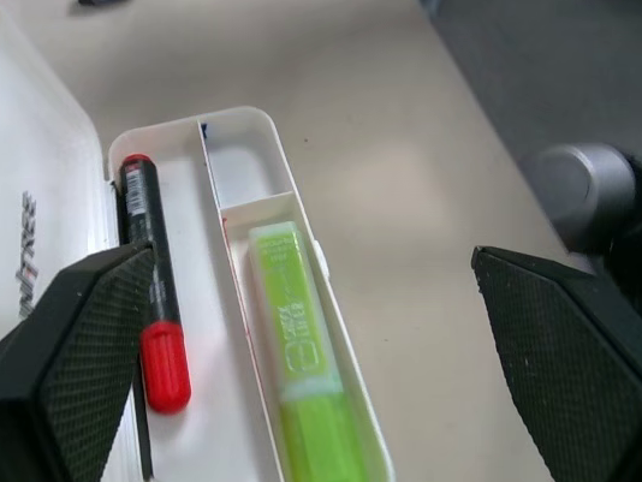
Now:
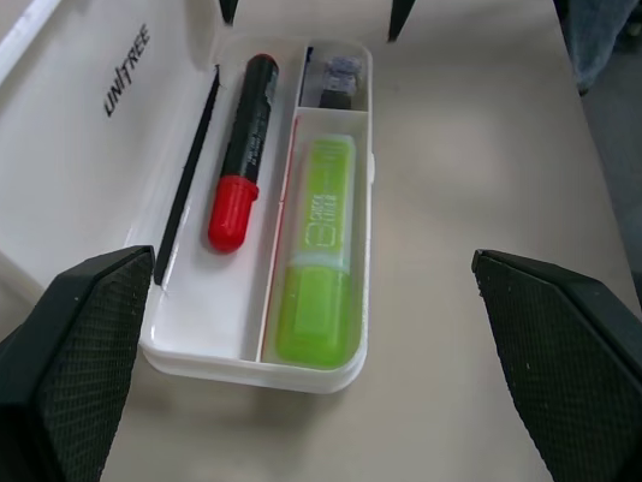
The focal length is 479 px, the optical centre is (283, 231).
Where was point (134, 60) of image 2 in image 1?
[30, 245]
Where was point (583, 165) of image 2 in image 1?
[503, 169]
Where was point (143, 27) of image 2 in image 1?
[24, 197]
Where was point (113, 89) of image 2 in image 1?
[23, 300]
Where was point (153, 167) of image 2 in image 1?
hidden
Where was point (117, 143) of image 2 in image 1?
hidden
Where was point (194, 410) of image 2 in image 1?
out of view
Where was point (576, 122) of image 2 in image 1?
[480, 123]
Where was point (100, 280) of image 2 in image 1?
on the gripper
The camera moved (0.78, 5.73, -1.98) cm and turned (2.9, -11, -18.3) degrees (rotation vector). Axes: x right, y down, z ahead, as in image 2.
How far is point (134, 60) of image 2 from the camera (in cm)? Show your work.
Same point in image 1: (30, 245)
Lens distortion: small
Corrected for the turn = (30, 245) rotated by (-2.9, 11, 18.3) degrees = (141, 207)
Shift in y = 207 - 60 = 147 px
Pixels from centre = 207 - 231 = -24 px
Depth = (focal length * move down - pixels from centre * move ahead) / shift = (479 * 5.73 - (-24) * (-1.98)) / 147 = (2744.67 - 47.52) / 147 = 2697.15 / 147 = 18.3 cm
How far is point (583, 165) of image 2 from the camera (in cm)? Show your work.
Same point in image 1: (503, 169)
Lens distortion: small
Corrected for the turn = (503, 169) rotated by (-2.9, 11, 18.3) degrees = (631, 284)
Shift in y = 284 - 165 = 119 px
Pixels from centre = 284 - 231 = 53 px
Depth = (focal length * move down - pixels from centre * move ahead) / shift = (479 * 5.73 - 53 * (-1.98)) / 119 = (2744.67 - (-104.94)) / 119 = 2849.61 / 119 = 23.9 cm
